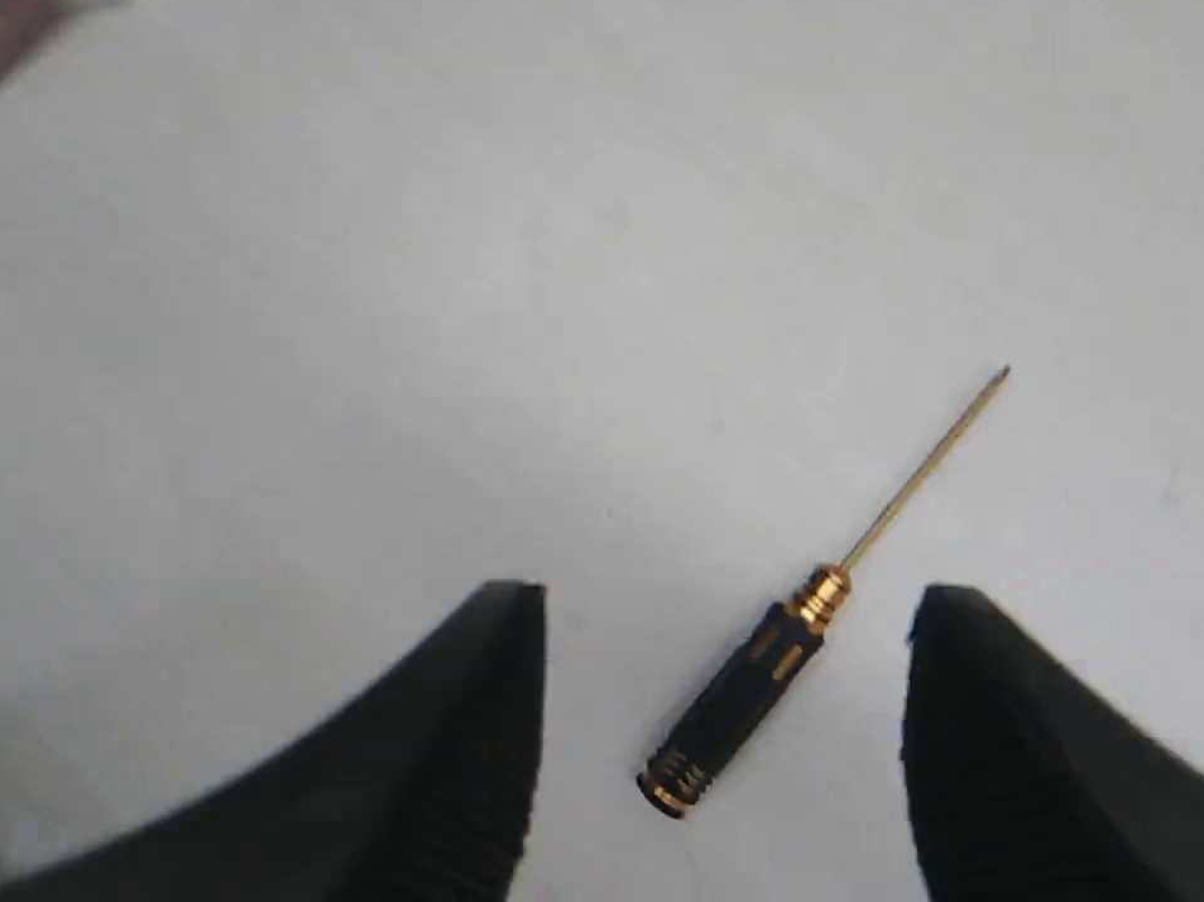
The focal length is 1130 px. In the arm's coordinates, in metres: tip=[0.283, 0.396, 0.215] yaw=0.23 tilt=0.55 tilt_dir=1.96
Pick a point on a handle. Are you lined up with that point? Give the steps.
Handle: at (742, 700)
Going straight down, the gripper lands at: (780, 630)
Gap right in the picture ~ -0.011 m
Gap up in the picture ~ -0.021 m
Picture right, in the arm's axes = (cos(yaw), sin(yaw)) = (cos(0.23), sin(0.23)) = (0.974, 0.228)
Picture up, in the arm's axes = (-sin(yaw), cos(yaw)) = (-0.228, 0.974)
Move = gap right * picture right + gap up * picture up = -0.011 * (0.974, 0.228) + (-0.021) * (-0.228, 0.974) = (-0.006, -0.023) m
Target = tip + move = (0.283, 0.396) + (-0.006, -0.023) = (0.277, 0.373) m
Length of the move = sqrt((-0.006)**2 + (-0.023)**2) = 0.024 m
Lined up (within 0.02 m)? 0.024 >= 0.02, so no
